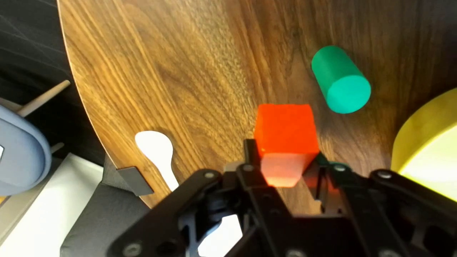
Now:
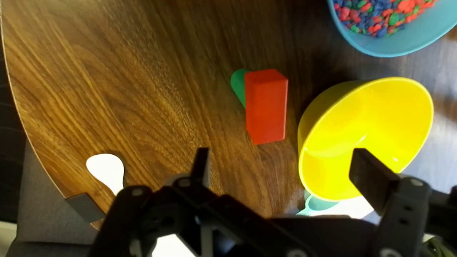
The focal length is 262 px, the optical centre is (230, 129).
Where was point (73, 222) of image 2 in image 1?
hidden
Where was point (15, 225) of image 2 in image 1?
[101, 169]
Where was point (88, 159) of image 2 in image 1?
[137, 134]
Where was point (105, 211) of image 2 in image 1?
[153, 187]
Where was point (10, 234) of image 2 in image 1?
[98, 174]
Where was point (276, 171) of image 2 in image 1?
hidden
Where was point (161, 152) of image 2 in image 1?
[214, 138]
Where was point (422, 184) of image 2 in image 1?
on the gripper
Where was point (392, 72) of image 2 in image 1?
out of view
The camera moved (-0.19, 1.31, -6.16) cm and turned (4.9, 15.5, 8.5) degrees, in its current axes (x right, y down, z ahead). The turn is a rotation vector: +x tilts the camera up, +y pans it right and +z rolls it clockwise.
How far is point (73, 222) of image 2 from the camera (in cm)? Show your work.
Same point in image 1: hidden, so can't triangulate
Depth by eye: about 139.2 cm
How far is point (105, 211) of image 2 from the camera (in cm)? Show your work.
Same point in image 1: (153, 187)
Lens distortion: small
Corrected for the turn = (153, 187) rotated by (-4.9, -15.5, -8.5) degrees = (77, 238)
Parallax in x = 77 - 105 = -28 px
Pixels from centre = 77 - 230 = -153 px
Depth = (focal length * move right - pixels from centre * move ahead) / parallax = (262 * (-0.19) - (-153) * (-6.16)) / (-28) = (-49.78 - 942.48) / (-28) = -992.26 / (-28) = 35.4 cm
